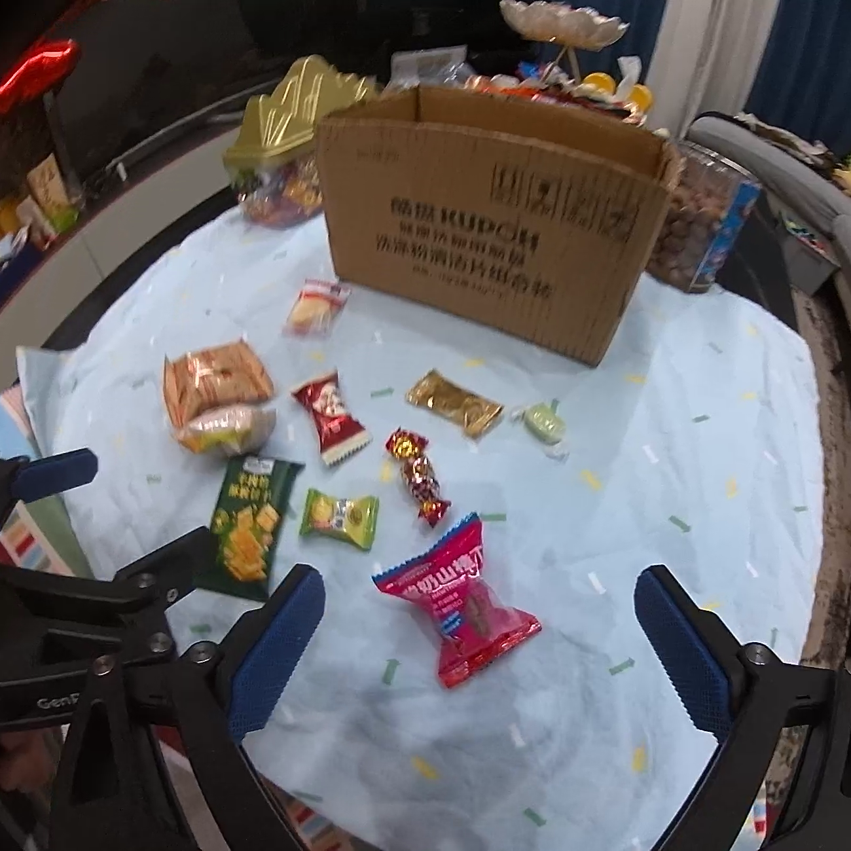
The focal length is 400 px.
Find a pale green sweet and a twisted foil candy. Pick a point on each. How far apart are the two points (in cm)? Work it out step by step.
Pale green sweet: pixel (544, 423), depth ~ 25.0 cm
Twisted foil candy: pixel (406, 447), depth ~ 23.3 cm
Difference in the image plane ~ 8.5 cm
Depth difference = 25.0 - 23.3 = 1.7 cm
Straight-line distance = sqrt(difference in the image plane**2 + depth difference**2) = sqrt(8.5**2 + 1.7**2) = 8.7 cm
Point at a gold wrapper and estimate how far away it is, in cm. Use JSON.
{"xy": [435, 394], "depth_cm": 25.9}
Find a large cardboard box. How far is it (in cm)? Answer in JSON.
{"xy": [508, 214], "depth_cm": 20.7}
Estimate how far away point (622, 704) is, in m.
0.176
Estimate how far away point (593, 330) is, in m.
0.256
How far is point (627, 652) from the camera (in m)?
0.191
